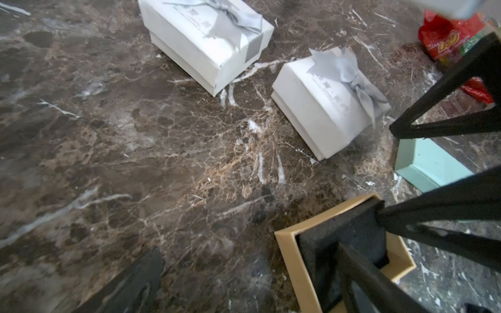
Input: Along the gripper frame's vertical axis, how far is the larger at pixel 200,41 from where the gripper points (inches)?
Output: 3.9 up
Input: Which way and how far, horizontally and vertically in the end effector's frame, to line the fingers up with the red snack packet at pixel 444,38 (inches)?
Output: 12.4 right and 4.6 up
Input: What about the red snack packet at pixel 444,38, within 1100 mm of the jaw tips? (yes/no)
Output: Yes
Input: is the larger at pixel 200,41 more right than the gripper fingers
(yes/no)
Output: No
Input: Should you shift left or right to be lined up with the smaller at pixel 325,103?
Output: right
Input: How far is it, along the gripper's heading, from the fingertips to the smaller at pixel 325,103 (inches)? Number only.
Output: 2.6
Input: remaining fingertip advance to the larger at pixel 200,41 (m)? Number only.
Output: 0.078
